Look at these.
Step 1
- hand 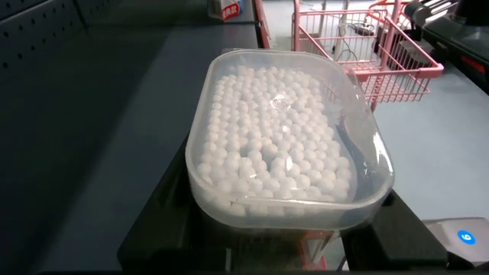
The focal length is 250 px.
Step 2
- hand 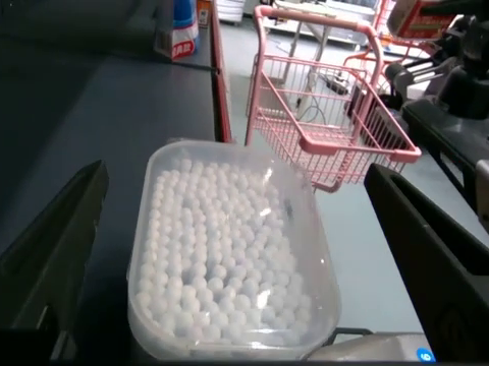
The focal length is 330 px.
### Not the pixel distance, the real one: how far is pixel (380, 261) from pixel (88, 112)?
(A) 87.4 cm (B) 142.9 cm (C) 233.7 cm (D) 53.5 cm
B

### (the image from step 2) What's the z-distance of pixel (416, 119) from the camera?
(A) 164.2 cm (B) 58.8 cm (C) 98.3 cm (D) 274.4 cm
B

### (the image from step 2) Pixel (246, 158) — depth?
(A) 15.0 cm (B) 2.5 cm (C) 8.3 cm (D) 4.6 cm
A

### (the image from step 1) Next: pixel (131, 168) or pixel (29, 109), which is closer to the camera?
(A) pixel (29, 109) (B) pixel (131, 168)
B

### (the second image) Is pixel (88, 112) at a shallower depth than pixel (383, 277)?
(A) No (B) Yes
B

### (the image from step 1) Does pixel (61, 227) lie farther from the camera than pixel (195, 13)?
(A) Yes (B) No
B

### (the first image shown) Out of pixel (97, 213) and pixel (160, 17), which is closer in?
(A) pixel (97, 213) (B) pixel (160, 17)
A

